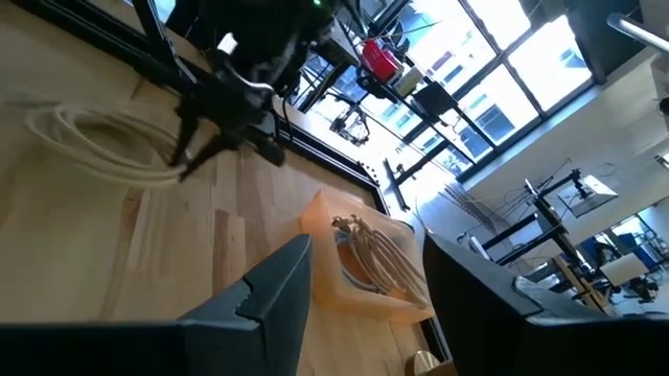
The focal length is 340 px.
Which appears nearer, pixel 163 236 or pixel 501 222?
pixel 163 236

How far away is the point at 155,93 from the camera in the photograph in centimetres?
51.0

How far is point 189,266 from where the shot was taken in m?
0.372

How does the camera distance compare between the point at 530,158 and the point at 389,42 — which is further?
the point at 530,158

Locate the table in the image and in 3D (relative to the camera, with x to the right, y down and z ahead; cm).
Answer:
[63,240], at (-25.0, 4.6, 29.9)

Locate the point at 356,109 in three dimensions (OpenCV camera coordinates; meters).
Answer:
(0.163, -0.879, 3.677)

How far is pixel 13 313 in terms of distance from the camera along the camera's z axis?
24.6 cm

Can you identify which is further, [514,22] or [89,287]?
[514,22]

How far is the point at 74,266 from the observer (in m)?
0.292

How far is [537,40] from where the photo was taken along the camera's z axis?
151.83 inches

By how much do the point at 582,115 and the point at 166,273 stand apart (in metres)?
5.050

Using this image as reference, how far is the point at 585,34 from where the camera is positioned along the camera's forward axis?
3.720m

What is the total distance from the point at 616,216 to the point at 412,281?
533.4 centimetres

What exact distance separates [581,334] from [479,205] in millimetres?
5198

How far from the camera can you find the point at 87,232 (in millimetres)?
318

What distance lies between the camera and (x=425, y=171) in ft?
14.782

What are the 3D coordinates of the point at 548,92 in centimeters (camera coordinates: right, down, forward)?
(259.5, -122.7, 420.8)

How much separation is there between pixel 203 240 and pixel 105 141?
0.540 feet
